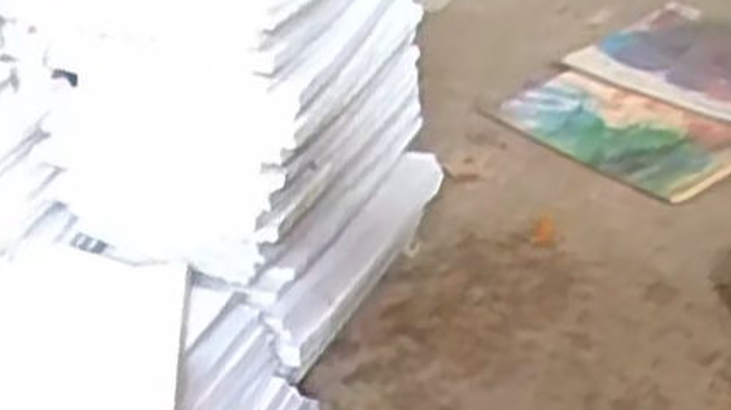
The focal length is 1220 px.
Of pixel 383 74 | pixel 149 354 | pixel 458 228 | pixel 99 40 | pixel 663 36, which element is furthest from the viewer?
pixel 663 36

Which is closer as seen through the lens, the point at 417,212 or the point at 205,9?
the point at 205,9

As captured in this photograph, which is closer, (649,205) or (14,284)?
(14,284)

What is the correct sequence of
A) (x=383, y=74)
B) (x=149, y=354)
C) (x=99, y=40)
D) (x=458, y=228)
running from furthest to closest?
(x=458, y=228) → (x=383, y=74) → (x=99, y=40) → (x=149, y=354)

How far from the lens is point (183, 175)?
886 millimetres

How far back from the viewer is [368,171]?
102.8cm

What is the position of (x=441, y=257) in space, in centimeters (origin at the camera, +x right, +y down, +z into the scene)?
(7.2, 4.9, 114.4)

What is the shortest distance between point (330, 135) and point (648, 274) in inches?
13.65

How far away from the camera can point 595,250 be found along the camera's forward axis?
113.8cm

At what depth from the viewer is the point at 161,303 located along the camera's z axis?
0.876 meters

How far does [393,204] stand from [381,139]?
0.061m

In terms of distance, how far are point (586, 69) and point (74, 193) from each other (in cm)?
66.4

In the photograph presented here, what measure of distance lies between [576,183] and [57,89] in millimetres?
529

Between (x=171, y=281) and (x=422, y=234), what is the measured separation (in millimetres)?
307

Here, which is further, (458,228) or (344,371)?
(458,228)

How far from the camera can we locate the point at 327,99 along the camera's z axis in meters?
0.932

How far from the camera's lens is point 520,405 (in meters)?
0.949

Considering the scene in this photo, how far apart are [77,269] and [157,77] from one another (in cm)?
17.8

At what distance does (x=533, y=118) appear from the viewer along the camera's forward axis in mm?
1323

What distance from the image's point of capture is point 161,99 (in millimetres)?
862

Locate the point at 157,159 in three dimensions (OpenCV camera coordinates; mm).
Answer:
(-149, -33, 888)

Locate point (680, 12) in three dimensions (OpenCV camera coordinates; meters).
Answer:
(0.408, -0.249, 1.547)

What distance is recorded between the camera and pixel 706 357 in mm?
990
